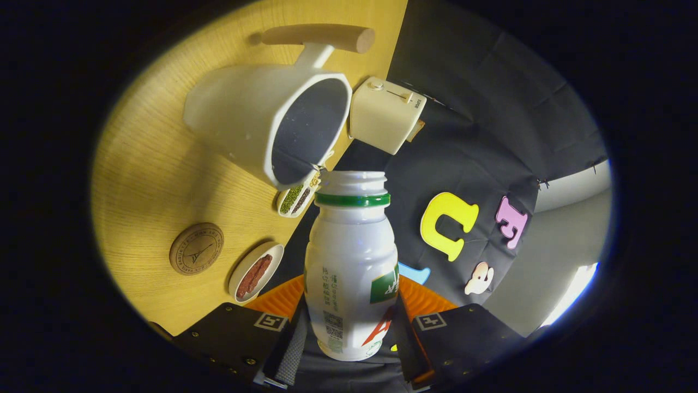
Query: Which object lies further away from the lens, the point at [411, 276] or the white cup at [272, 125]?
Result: point at [411, 276]
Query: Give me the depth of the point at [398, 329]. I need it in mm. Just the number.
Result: 77
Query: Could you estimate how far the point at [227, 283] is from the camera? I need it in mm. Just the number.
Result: 278
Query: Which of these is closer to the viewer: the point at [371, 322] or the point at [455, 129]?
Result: point at [371, 322]
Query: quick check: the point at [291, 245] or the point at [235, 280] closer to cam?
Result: point at [235, 280]
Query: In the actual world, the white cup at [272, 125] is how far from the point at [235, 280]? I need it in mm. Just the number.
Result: 354
